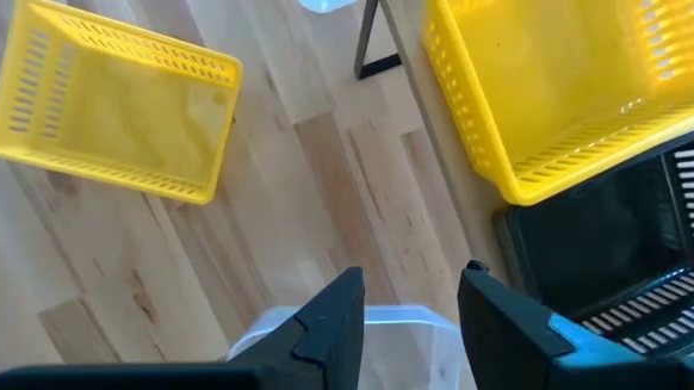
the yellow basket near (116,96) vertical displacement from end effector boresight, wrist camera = up 0.037 meters
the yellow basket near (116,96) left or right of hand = left
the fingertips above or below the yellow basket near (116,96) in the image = below
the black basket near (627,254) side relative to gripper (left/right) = right
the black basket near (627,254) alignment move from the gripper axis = right 0.164 meters, down 0.063 meters
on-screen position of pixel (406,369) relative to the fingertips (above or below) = below
